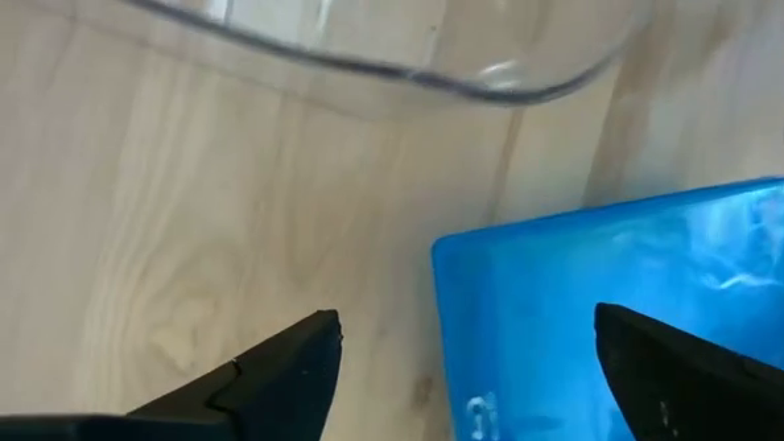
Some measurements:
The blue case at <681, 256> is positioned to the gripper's right.
